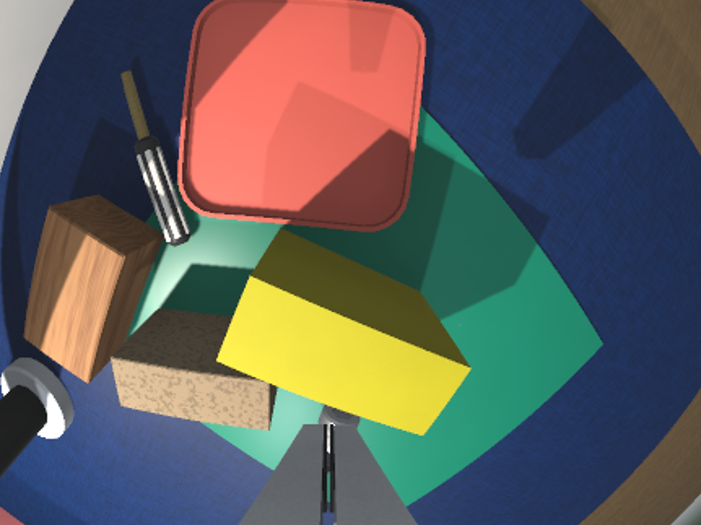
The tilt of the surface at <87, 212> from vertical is 0°.
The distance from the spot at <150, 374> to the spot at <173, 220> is 100 mm.
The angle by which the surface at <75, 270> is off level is 0°.
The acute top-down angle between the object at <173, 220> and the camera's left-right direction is 73°.
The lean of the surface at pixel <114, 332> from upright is 0°.
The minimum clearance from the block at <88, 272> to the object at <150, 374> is 17 mm.
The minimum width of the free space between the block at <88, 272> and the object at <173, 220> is 4 mm.
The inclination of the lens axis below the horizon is 74°.
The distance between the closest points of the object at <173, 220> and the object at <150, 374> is 52 mm.
